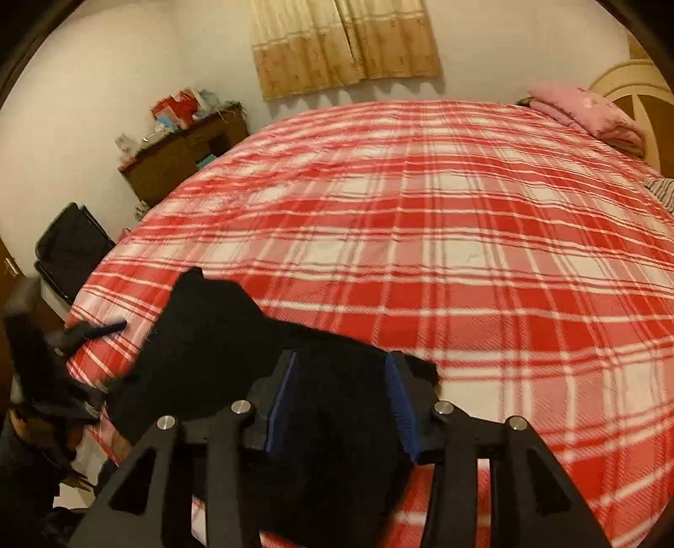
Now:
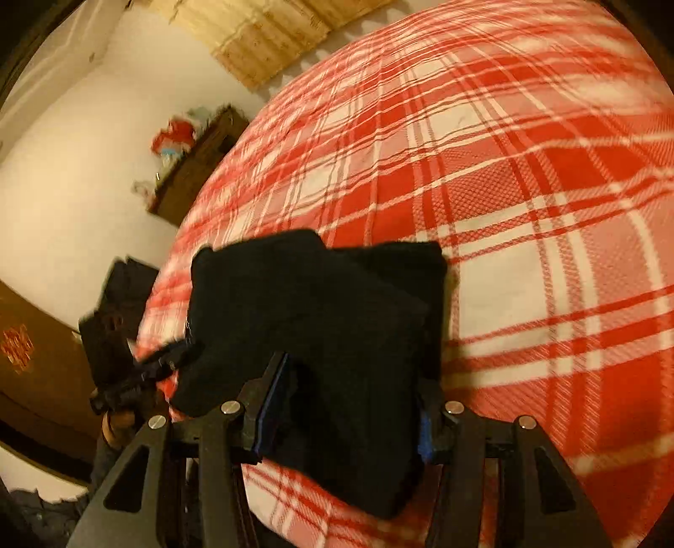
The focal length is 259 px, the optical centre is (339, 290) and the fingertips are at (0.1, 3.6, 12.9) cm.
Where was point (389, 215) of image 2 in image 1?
[397, 324]
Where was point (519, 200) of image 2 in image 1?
[497, 348]
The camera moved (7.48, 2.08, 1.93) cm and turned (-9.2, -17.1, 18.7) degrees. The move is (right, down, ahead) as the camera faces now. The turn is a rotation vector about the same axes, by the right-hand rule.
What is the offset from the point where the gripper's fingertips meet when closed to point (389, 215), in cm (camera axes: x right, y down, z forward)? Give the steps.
Same point in image 1: (397, 324)
Lens distortion: small
Corrected for the turn = (397, 324) rotated by (9.2, 17.1, -18.7) degrees = (487, 248)
Shift in x = 487 - 389 = 98 px
Pixels from centre = 487 - 339 = 148 px
Depth = (focal length * move right - pixels from centre * move ahead) / shift = (259 * 7.48 - 148 * 1.93) / 98 = (1937.32 - 285.64) / 98 = 1651.68 / 98 = 16.9 cm
Right of the camera: about 3.4 cm
Down from the camera: about -5.1 cm
Offset = (right, down, depth) - fingertips = (3.4, -5.1, 16.9) - (0.1, 3.6, 12.9) = (3.3, -8.7, 4.0) cm
If I closed now, would that point be between the fingertips? no
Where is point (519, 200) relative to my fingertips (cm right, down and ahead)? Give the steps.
Same point in image 1: (497, 348)
Lens distortion: significant, but it mostly cancels in the depth
Corrected for the turn = (497, 348) rotated by (9.2, 17.1, -18.7) degrees = (636, 233)
Shift in x = 636 - 519 = 117 px
Pixels from centre = 636 - 339 = 297 px
Depth = (focal length * move right - pixels from centre * move ahead) / shift = (259 * 7.48 - 297 * 1.93) / 117 = (1937.32 - 573.21) / 117 = 1364.11 / 117 = 11.7 cm
Right of the camera: about 10.4 cm
Down from the camera: about -5.2 cm
Offset = (right, down, depth) - fingertips = (10.4, -5.2, 11.7) - (0.1, 3.6, 12.9) = (10.3, -8.8, -1.2) cm
If I closed now, would that point be between the fingertips? no
